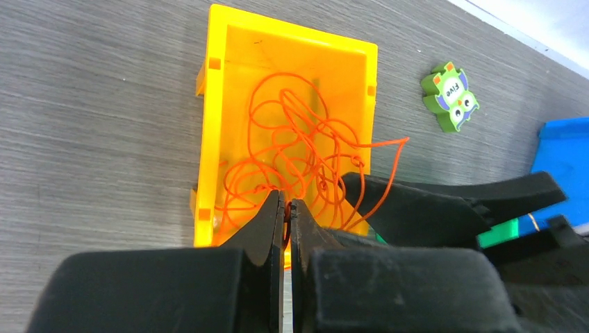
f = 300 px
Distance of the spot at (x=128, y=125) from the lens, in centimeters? 22.6 cm, roughly.
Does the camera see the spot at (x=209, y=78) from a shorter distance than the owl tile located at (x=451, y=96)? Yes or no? Yes.
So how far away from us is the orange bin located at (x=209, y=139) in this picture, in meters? Estimated at 0.175 m.
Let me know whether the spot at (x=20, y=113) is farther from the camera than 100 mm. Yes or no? Yes.
